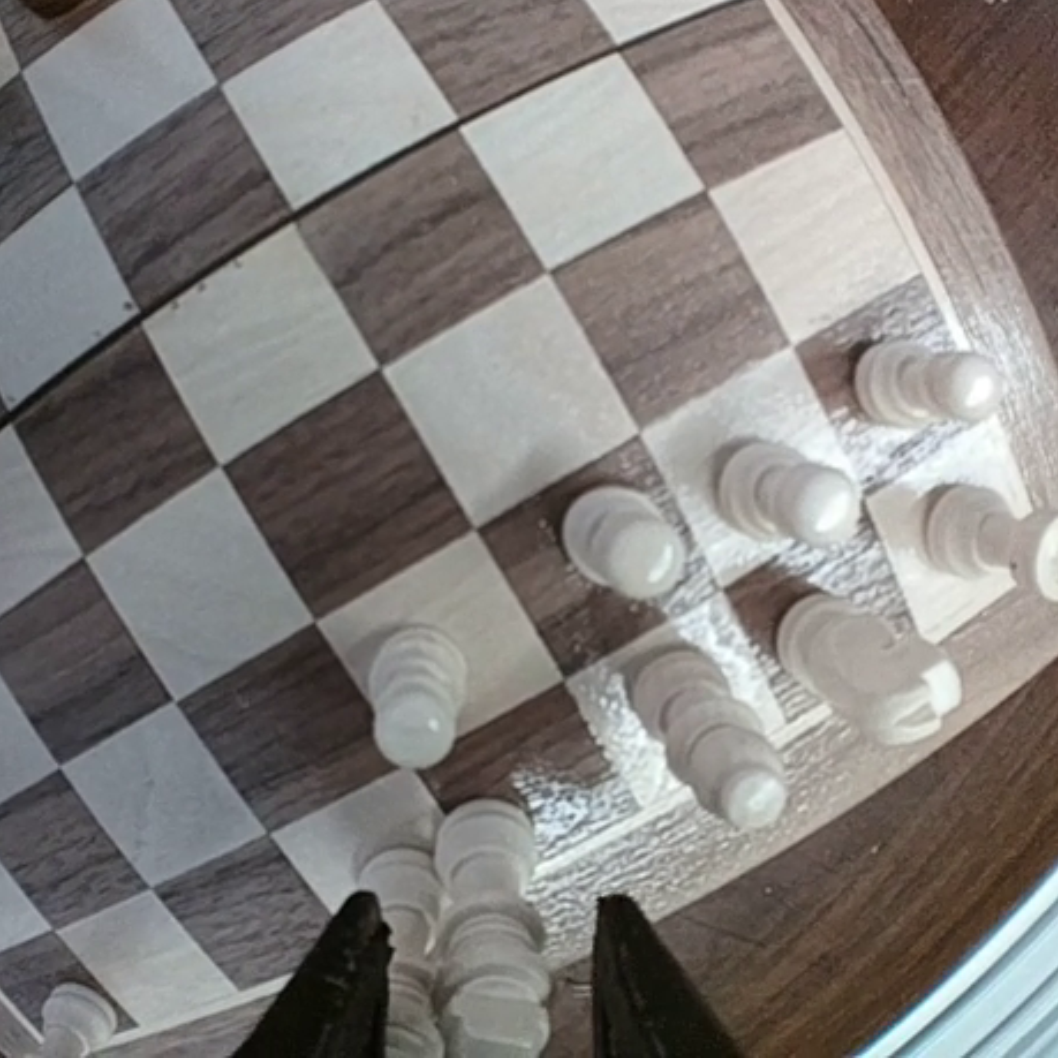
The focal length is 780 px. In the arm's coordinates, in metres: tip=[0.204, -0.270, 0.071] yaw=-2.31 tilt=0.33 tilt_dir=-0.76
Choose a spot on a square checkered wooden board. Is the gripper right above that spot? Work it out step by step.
Square checkered wooden board: at (210, 356)
Going straight down, the gripper lands at: (493, 928)
Offset right in the image ≈ -0.046 m
Offset up in the image ≈ 0.077 m
Image right, in the arm's axes = (cos(yaw), sin(yaw)) = (cos(-2.31), sin(-2.31)) = (-0.674, -0.739)
Image up, in the arm's axes = (-sin(yaw), cos(yaw)) = (0.739, -0.674)
Move = offset right · image right + offset up · image up = -0.046 · (-0.674, -0.739) + 0.077 · (0.739, -0.674) = (0.088, -0.018) m
Target = tip + move = (0.204, -0.270) + (0.088, -0.018) = (0.292, -0.288) m
Distance to move = √(0.088² + (-0.018)²) = 0.090 m
Lined up (within 0.02 m)? 0.090 ≥ 0.02, so no
